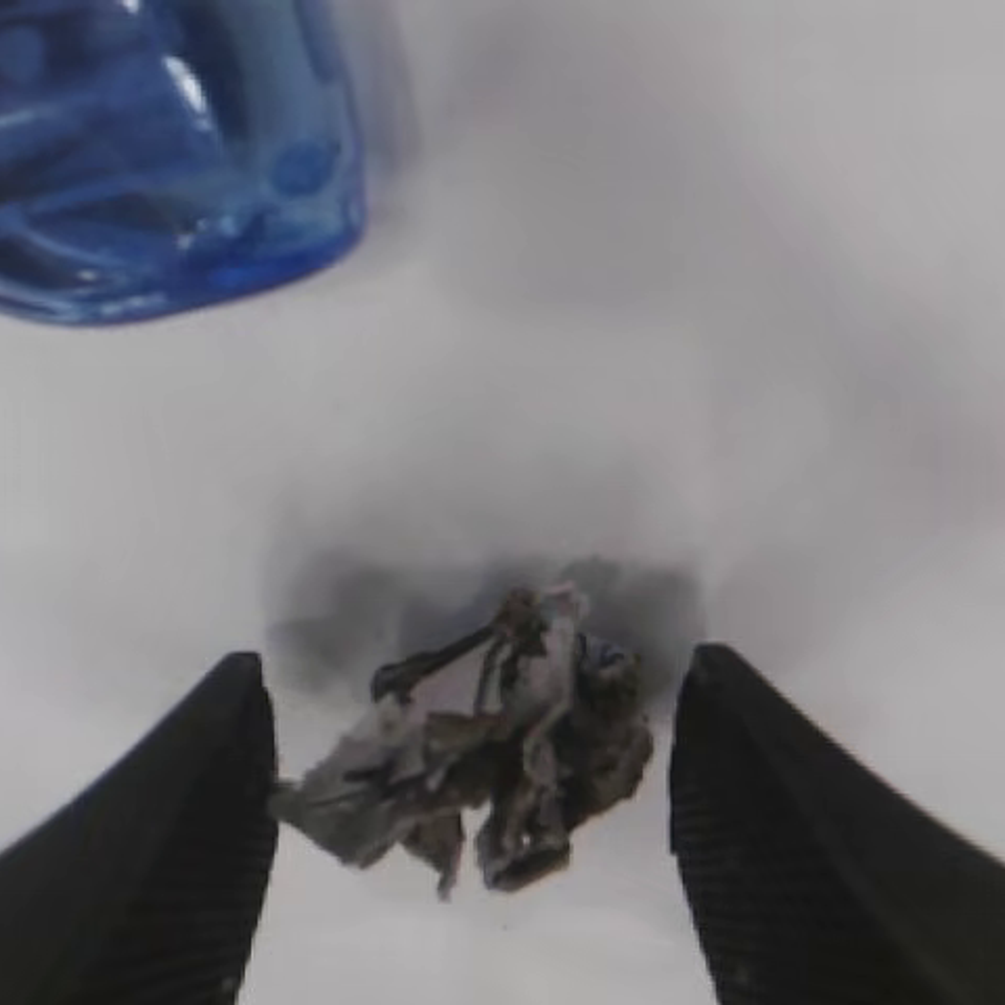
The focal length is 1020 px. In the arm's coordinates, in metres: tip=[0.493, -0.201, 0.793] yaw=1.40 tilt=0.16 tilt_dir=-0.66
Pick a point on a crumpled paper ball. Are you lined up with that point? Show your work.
Crumpled paper ball: at (474, 775)
Going straight down, the gripper lands at: (469, 679)
Error right in the picture ≈ 0.002 m
Error up in the picture ≈ 0.001 m
Picture right, in the arm's axes = (cos(yaw), sin(yaw)) = (cos(1.40), sin(1.40)) = (0.170, 0.985)
Picture up, in the arm's axes = (-sin(yaw), cos(yaw)) = (-0.985, 0.170)
Move = error right × picture right + error up × picture up = 0.002 × (0.170, 0.985) + 0.001 × (-0.985, 0.170) = (-0.001, 0.002) m
Target = tip + move = (0.493, -0.201) + (-0.001, 0.002) = (0.492, -0.199) m
Length of the move = √((-0.001)² + 0.002²) = 0.002 m
Lined up (within 0.02 m)? 0.002 < 0.02, so yes
